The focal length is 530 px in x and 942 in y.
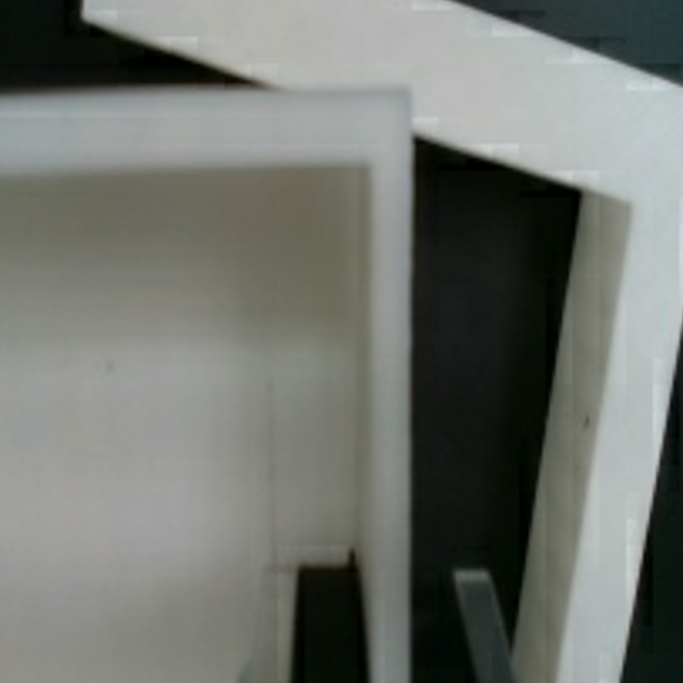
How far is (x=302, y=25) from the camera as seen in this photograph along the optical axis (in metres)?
0.138

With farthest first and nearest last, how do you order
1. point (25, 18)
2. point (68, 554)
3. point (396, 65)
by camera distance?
point (25, 18)
point (396, 65)
point (68, 554)

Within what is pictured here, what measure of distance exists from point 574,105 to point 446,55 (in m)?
0.036

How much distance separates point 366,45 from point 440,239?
0.171 ft

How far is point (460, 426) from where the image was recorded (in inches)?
7.28

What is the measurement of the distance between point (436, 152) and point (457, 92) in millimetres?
31

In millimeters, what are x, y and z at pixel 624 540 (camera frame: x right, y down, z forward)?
(84, 33, 160)

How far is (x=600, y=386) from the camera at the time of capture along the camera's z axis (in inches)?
6.19

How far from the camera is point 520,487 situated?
0.188 meters

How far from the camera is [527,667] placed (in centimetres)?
18.2

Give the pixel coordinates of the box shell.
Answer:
[165,393]

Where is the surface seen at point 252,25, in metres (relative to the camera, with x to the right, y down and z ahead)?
(-0.023, -0.047, 0.138)

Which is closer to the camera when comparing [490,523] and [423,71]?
[423,71]

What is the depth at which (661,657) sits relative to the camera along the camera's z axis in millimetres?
198

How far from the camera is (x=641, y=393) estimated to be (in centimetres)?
15.6

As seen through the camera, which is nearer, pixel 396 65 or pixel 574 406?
pixel 396 65

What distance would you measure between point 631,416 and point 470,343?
49 millimetres

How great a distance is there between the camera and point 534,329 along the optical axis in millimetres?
182
